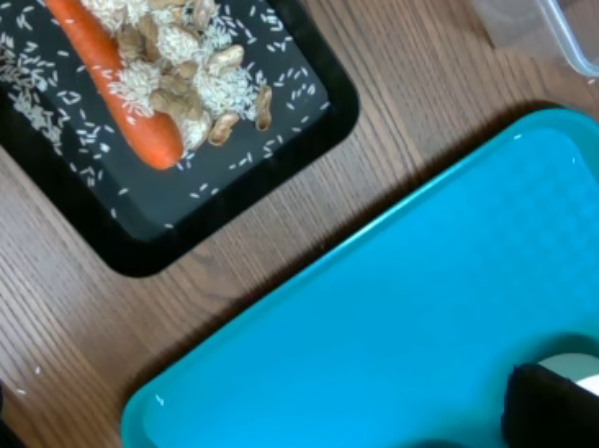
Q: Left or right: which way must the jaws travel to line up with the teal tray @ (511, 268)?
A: For the teal tray @ (511, 268), it's right.
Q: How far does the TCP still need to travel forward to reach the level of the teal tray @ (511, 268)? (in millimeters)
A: Roughly 263 mm ahead of the tips.
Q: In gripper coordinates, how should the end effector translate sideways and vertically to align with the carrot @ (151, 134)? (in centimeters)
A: Aligning the claw with the carrot @ (151, 134) in the gripper's frame takes 6.2 cm to the left and 3.7 cm down.
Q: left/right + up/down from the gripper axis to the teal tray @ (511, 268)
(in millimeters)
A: The alignment correction needed for the teal tray @ (511, 268) in the tool frame is 193 mm to the right and 152 mm down.
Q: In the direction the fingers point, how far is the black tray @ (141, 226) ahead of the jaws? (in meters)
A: 0.248 m more.
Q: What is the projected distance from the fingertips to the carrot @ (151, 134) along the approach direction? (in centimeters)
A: Roughly 23.6 cm.
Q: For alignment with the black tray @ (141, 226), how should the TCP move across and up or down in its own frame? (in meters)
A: The gripper should go 0.077 m to the left and 0.108 m down.
